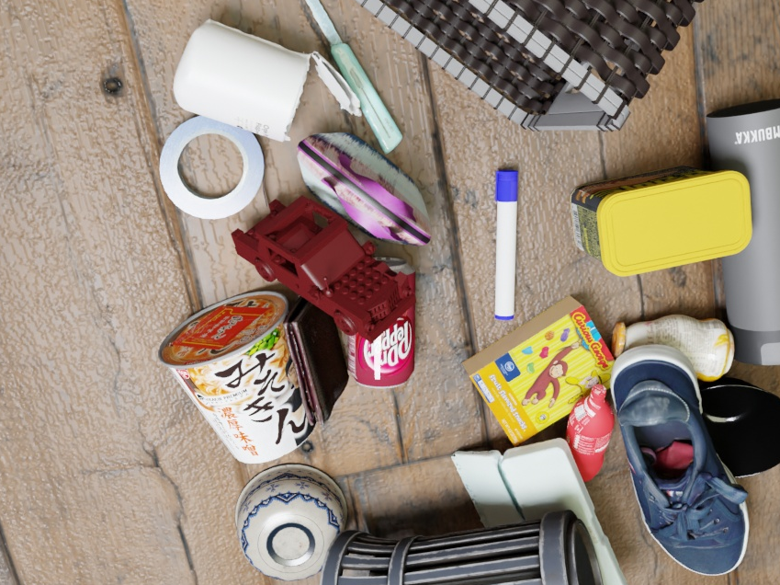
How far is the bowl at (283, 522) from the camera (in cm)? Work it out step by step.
Opposite edges: (290, 463), (290, 580)
Actual size across the line of sight: about 11.6 cm
Apparent size = 580 - 463 = 117 px
Focal length: about 840 px
Depth = focal length * actual size / apparent size = 840 * 11.6 / 117 = 83.3 cm
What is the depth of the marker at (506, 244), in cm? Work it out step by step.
Opposite edges: (506, 169), (505, 320)
Actual size across the line of sight: about 14.4 cm
Apparent size = sqrt((506 - 505)^2 + (320 - 169)^2) = 151 px
Depth = focal length * actual size / apparent size = 840 * 14.4 / 151 = 80.1 cm
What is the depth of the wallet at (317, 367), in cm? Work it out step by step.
Opposite edges: (296, 299), (330, 416)
Actual size across the line of sight: about 11.0 cm
Apparent size = sqrt((330 - 296)^2 + (416 - 299)^2) = 122 px
Depth = focal length * actual size / apparent size = 840 * 11.0 / 122 = 75.7 cm
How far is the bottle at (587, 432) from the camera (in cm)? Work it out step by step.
Opposite edges: (605, 386), (580, 472)
Actual size across the line of sight: about 8.7 cm
Apparent size = sqrt((605 - 580)^2 + (472 - 386)^2) = 90 px
Depth = focal length * actual size / apparent size = 840 * 8.7 / 90 = 81.2 cm
